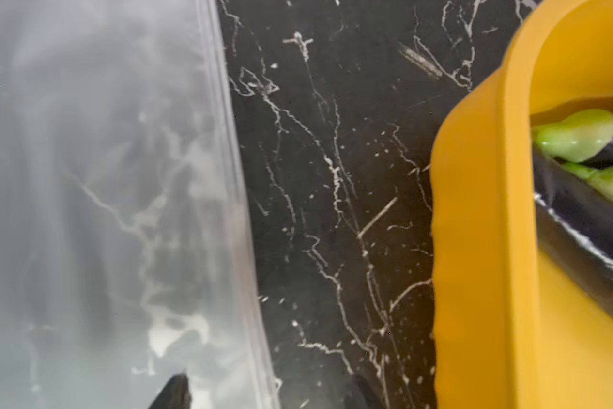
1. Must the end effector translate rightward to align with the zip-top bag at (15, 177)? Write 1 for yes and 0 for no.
0
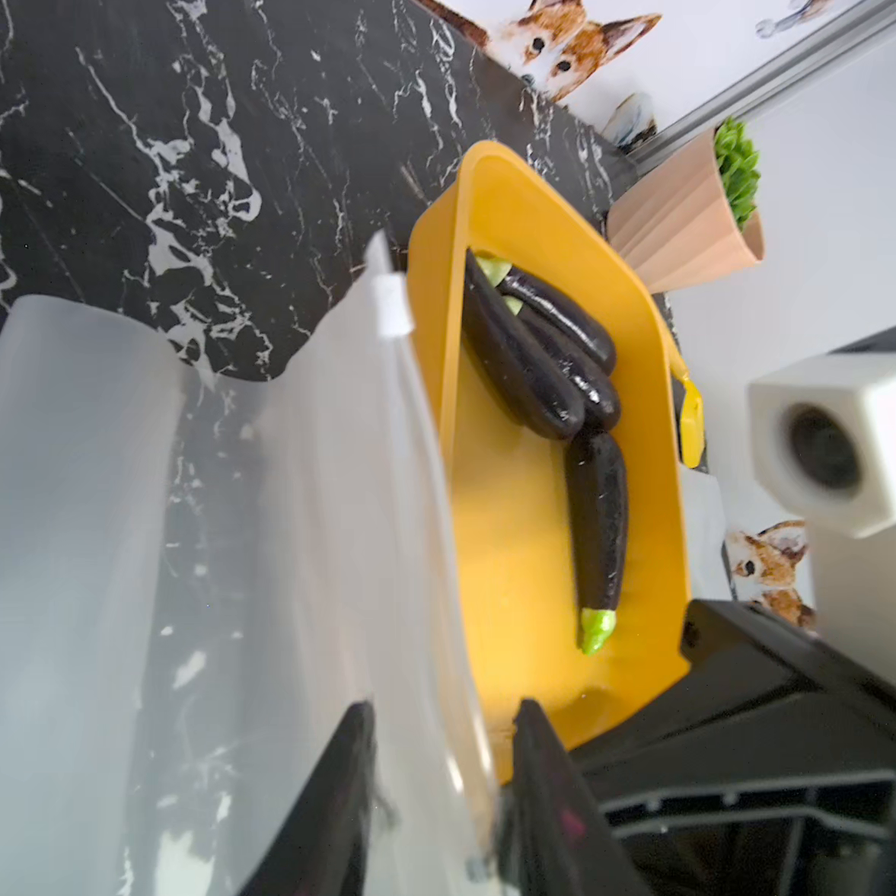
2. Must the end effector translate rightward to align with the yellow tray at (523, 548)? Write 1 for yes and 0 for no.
1
